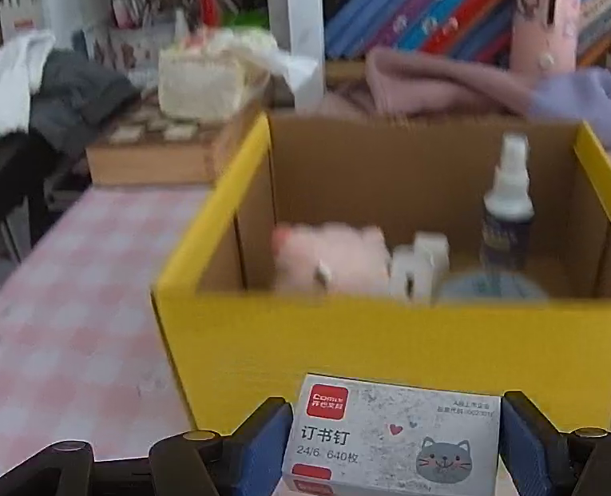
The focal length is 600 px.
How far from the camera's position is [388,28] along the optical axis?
0.76 meters

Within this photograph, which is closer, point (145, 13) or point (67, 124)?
point (67, 124)

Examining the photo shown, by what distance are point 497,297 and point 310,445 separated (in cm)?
25.0

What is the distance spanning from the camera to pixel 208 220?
306 millimetres

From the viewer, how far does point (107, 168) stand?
0.59 m

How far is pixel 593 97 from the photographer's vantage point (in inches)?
23.37

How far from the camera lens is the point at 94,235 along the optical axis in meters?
0.53

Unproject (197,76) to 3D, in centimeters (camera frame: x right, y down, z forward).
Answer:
(-11.2, -17.2, 57.8)

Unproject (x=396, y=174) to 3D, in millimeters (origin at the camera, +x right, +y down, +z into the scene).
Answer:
(65, -53, 427)

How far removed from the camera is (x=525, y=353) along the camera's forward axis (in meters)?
0.24

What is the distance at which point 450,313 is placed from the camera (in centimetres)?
23.0

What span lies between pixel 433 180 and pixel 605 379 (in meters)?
0.22

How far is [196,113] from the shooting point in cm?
60.1

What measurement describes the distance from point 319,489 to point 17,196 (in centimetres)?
64.8

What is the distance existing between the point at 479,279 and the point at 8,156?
55.9 centimetres

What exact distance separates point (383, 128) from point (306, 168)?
2.56 inches

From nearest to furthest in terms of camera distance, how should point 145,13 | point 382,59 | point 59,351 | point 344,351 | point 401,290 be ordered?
1. point 344,351
2. point 401,290
3. point 59,351
4. point 382,59
5. point 145,13

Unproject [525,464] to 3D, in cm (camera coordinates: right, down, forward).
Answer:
(4.3, 4.3, 10.7)

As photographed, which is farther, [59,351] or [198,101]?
[198,101]

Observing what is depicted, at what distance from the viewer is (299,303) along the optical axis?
0.787ft

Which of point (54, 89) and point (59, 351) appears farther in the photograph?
point (54, 89)

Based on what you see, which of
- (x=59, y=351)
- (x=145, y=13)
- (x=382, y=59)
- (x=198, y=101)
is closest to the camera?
(x=59, y=351)
